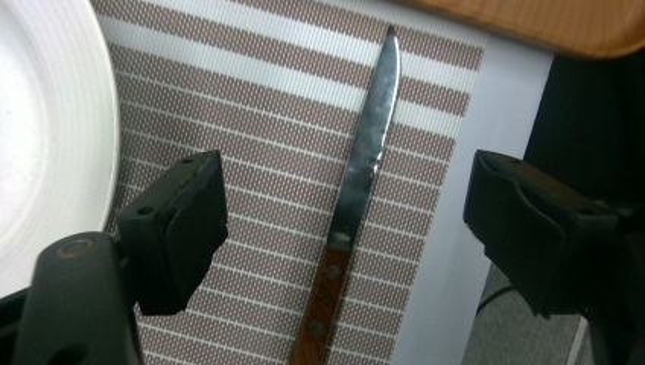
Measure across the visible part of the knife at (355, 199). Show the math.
Actual span ≈ 1.4 cm
Endpoints: (338, 194), (367, 203)
Span in the image = √((367 - 338)² + (203 - 194)²) = 30 px
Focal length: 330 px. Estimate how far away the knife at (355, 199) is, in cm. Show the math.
Depth = focal length × actual span / span in the image = 330 × 1.4 / 30 = 15.4 cm
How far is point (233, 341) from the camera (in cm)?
16.0
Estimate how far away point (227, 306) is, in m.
0.16
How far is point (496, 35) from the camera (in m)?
0.15
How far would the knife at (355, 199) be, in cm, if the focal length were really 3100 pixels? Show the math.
Depth = focal length × actual span / span in the image = 3100 × 1.4 / 30 = 144.7 cm
